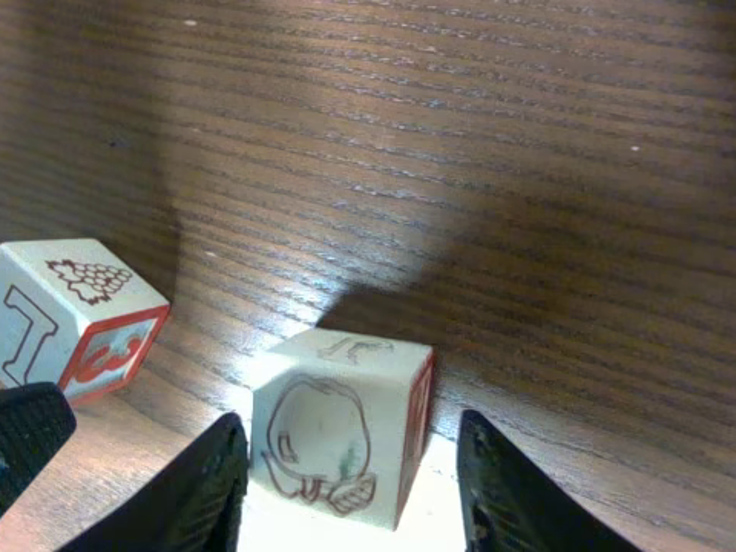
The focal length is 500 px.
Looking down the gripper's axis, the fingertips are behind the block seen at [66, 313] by 2.2 centimetres.
